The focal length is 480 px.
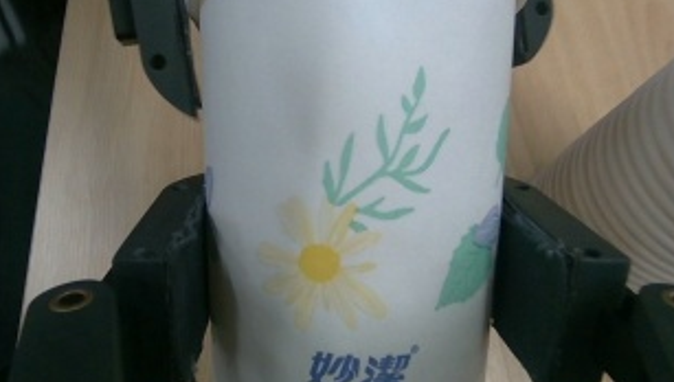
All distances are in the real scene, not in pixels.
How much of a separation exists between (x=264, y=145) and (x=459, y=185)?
0.100 feet

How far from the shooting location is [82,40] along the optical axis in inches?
9.41

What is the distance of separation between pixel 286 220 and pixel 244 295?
16 millimetres

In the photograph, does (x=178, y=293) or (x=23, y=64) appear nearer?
(x=178, y=293)

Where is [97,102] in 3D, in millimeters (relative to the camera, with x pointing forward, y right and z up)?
(226, -118, 44)

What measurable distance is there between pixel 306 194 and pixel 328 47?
21mm

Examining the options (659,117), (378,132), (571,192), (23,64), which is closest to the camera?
(378,132)

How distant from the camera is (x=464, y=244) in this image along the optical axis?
7.7cm

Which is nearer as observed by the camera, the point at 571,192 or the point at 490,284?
the point at 490,284

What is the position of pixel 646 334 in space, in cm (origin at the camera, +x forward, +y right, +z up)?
(6.5, 4.0, -1.9)

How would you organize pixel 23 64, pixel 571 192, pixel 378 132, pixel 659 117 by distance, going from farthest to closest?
pixel 23 64 → pixel 571 192 → pixel 659 117 → pixel 378 132

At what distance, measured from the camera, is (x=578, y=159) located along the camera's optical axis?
18.5cm

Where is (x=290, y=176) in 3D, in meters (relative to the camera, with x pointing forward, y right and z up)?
(0.070, -0.007, 0.002)

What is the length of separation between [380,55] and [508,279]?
0.155 ft

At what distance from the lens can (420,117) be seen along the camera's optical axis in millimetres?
69

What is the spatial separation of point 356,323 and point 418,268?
1.3 centimetres

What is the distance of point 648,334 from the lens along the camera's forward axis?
64 mm

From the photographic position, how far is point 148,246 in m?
0.070

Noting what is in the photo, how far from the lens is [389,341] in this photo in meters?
0.075

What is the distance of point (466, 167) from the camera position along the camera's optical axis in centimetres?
7.5

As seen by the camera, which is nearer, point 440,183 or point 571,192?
point 440,183

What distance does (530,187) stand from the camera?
96 mm
